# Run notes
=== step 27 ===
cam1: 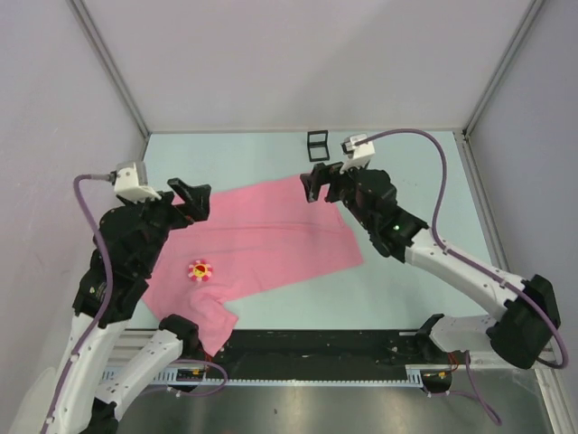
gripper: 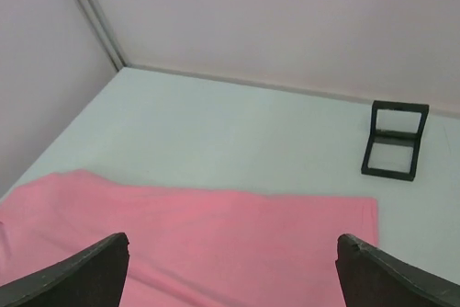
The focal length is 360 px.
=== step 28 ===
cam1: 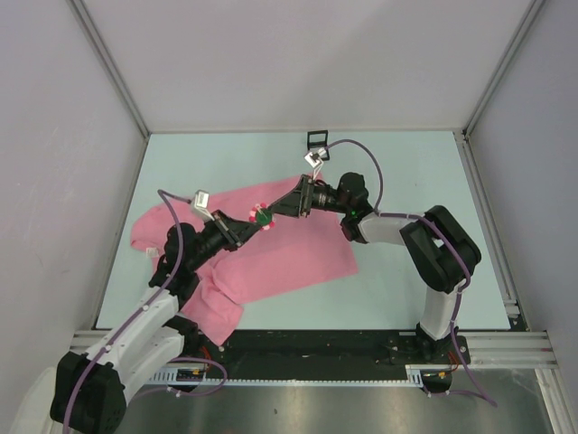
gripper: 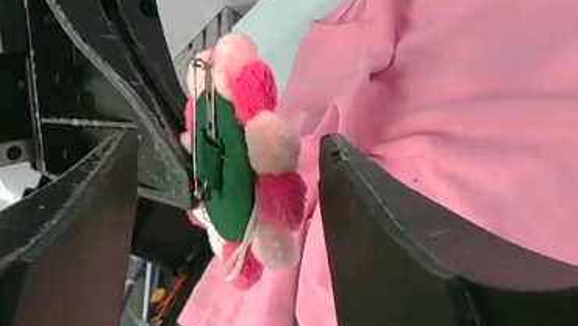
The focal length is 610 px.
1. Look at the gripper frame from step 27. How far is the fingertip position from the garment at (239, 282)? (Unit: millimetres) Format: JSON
{"result_mm": 316}
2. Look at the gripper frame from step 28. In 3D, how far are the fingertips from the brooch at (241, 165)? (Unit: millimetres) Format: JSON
{"result_mm": 7}
